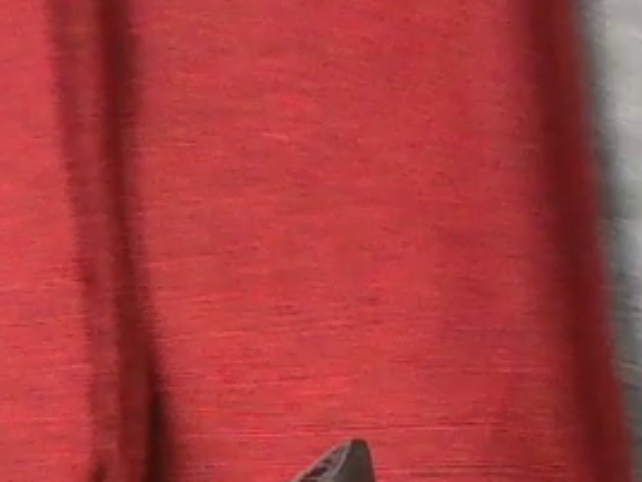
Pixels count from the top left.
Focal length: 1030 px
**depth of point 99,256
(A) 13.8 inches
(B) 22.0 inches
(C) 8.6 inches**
(C) 8.6 inches

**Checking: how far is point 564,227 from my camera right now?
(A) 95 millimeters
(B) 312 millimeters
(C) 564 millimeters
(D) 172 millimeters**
(D) 172 millimeters

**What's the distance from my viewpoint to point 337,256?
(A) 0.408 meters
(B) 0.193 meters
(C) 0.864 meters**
(B) 0.193 meters

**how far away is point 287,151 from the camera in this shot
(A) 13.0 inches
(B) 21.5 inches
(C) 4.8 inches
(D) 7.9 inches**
(D) 7.9 inches

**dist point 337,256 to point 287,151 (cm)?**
2.2 centimeters

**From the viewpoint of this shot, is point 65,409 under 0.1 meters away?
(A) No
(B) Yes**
(A) No

